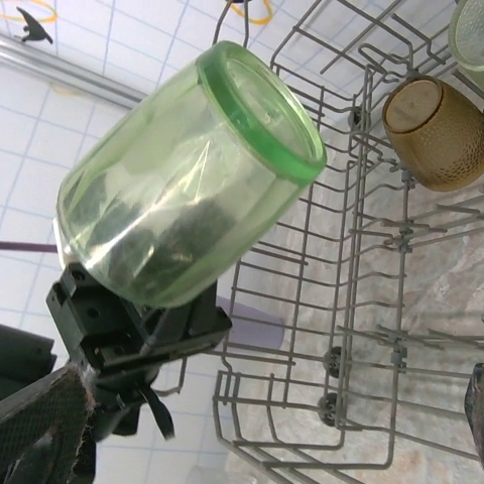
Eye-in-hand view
If a vertical line swept across the image from right to left, which would it hit last: the amber cup or the pale green translucent plastic tumbler?
A. the pale green translucent plastic tumbler
B. the amber cup
A
Suppose the pale green translucent plastic tumbler and the amber cup trade spots. Would the pale green translucent plastic tumbler then be the one farther left in the image?
A. no
B. yes
A
Pushing it toward the image centre, which direction does the dish rack near x=389, y=277 go: right or left?
A. left
B. right
A
Which side of the image has the dish rack near x=389, y=277 in it, right or left?
A. left
B. right
B
